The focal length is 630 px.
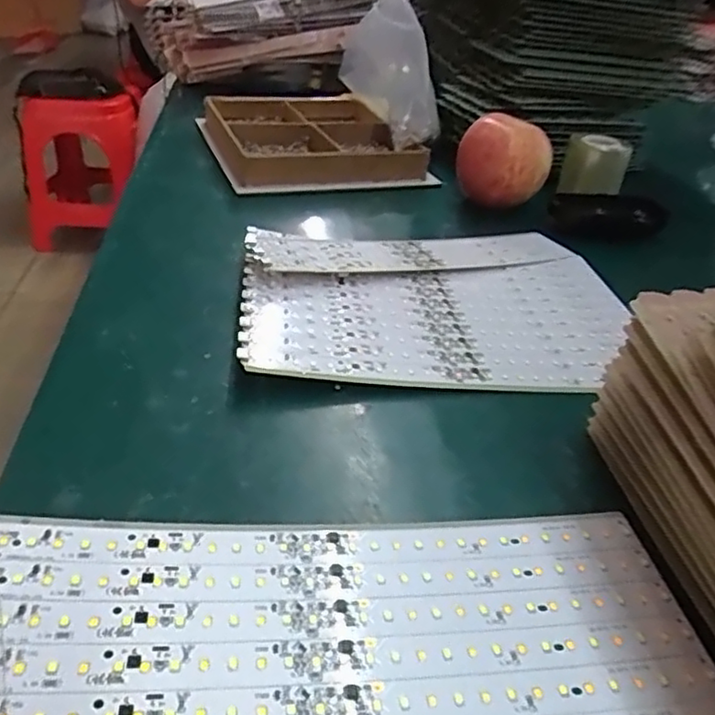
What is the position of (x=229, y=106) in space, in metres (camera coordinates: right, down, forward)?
(-0.158, -0.310, 0.786)

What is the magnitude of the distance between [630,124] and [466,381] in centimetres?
51.0

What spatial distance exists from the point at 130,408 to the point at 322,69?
69.5 cm

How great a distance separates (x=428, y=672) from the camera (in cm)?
23.6

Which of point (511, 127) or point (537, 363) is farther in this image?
point (511, 127)

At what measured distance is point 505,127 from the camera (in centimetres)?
58.5

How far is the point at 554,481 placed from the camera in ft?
1.07

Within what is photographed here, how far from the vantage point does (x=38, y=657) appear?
218 millimetres

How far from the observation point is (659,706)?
0.764 ft

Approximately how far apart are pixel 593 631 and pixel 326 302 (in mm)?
261

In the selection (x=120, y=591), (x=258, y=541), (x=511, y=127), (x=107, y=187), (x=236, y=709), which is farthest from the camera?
(x=107, y=187)

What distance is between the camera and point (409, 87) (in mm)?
685

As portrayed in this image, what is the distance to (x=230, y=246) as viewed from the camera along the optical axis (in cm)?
52.1

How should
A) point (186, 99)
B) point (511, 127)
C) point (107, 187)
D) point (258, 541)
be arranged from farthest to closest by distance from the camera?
point (107, 187), point (186, 99), point (511, 127), point (258, 541)

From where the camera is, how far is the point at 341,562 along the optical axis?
0.897ft

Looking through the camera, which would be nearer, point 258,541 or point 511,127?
point 258,541

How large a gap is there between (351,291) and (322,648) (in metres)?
0.27

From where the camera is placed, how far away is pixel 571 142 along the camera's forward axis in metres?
0.65

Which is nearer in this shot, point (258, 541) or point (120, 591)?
point (120, 591)

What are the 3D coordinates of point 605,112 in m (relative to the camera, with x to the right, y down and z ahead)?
(0.278, -0.275, 0.712)

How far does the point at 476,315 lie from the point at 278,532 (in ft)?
0.78

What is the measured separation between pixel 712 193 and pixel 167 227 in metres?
0.69

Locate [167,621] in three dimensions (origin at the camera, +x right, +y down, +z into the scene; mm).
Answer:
(-71, 99, 238)
